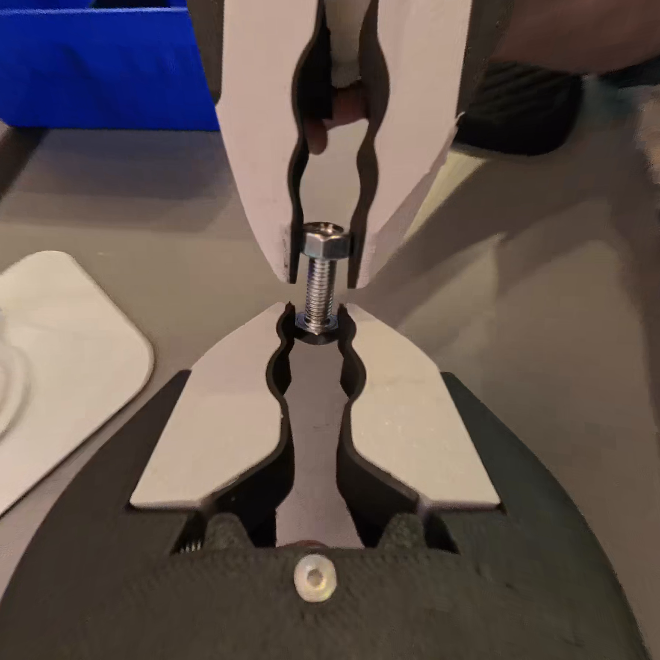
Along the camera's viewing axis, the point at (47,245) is 29 centimetres out.
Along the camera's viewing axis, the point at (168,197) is 31 centimetres out.
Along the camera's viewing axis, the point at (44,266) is 28 centimetres out.
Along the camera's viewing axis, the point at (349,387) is 11 centimetres out.
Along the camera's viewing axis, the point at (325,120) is 16 centimetres out.
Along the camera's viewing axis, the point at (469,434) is 8 centimetres out.
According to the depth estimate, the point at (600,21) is 23 centimetres from the camera.
